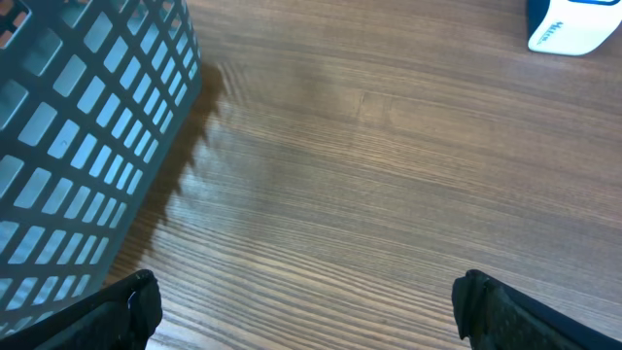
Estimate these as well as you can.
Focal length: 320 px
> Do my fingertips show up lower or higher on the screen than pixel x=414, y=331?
higher
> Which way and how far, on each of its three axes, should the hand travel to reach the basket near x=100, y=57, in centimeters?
14.8 cm to the left, then 5.0 cm up, then 16.2 cm forward
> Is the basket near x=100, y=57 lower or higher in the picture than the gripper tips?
higher
